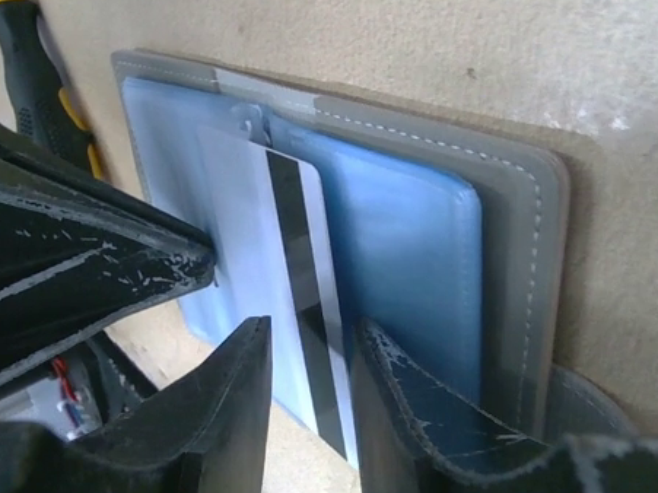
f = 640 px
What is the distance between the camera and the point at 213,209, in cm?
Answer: ~18 cm.
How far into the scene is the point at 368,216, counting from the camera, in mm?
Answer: ~130 mm.
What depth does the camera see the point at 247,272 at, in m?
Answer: ~0.18 m.
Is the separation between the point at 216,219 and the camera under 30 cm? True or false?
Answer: True.
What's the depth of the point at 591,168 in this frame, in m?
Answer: ~0.10 m.
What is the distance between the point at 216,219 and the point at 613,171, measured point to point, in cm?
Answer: ~11 cm.
